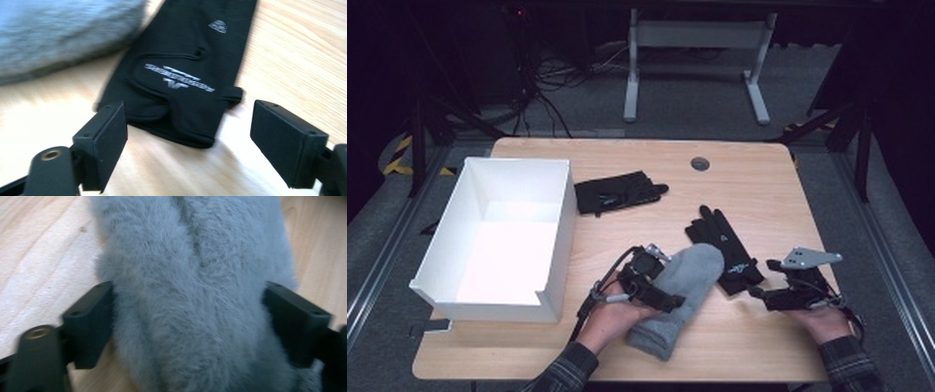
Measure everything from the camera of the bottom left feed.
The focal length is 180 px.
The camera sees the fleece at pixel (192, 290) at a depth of 81mm.
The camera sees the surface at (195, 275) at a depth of 83mm.
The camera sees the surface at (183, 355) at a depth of 77mm.
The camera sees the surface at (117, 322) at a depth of 85mm.
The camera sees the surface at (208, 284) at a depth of 83mm.
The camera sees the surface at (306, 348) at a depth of 69mm.
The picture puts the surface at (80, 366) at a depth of 66mm.
